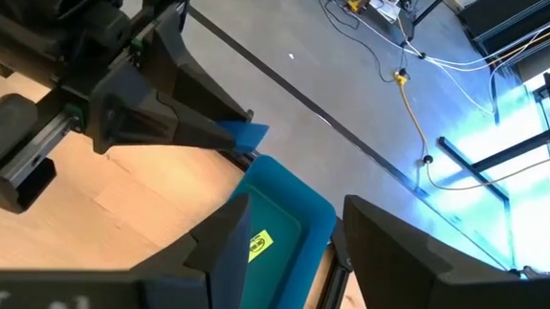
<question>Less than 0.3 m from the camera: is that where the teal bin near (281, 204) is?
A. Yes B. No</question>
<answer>B.</answer>
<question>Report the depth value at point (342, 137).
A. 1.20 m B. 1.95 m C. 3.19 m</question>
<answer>B.</answer>
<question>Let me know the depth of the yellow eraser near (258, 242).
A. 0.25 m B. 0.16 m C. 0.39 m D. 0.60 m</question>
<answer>C.</answer>
